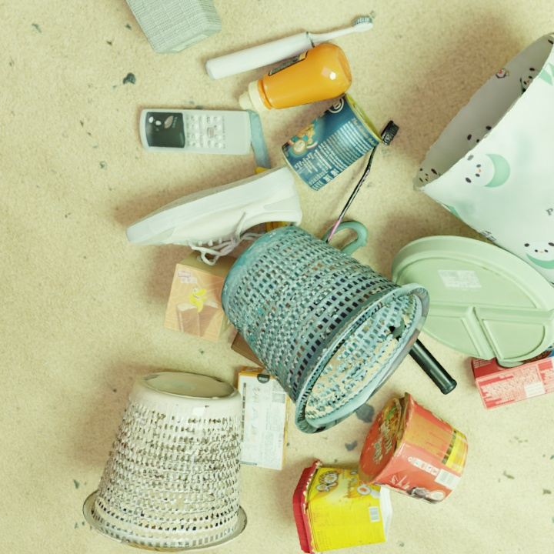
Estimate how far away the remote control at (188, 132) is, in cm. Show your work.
Edge pixels: (139, 130), (251, 133)
Real size across the line of sight ≈ 15.0 cm
Size in the image = sqrt((251 - 139)^2 + (133 - 130)^2) = 112 px
Focal length ≈ 710 px
Depth = focal length * real size / size in the image = 710 * 15.0 / 112 = 95.1 cm
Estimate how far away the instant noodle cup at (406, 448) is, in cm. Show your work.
Edge pixels: (367, 433), (465, 462)
Real size across the line of sight ≈ 14.3 cm
Size in the image = sqrt((465 - 367)^2 + (462 - 433)^2) = 102 px
Depth = focal length * real size / size in the image = 710 * 14.3 / 102 = 99.5 cm
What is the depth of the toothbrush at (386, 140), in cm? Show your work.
Edge pixels: (395, 123), (324, 237)
Real size across the line of sight ≈ 17.8 cm
Size in the image = sqrt((395 - 324)^2 + (237 - 123)^2) = 134 px
Depth = focal length * real size / size in the image = 710 * 17.8 / 134 = 94.3 cm
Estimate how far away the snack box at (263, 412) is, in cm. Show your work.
Edge pixels: (260, 369), (260, 467)
Real size across the line of sight ≈ 14.6 cm
Size in the image = 467 - 369 = 98 px
Depth = focal length * real size / size in the image = 710 * 14.6 / 98 = 105.8 cm
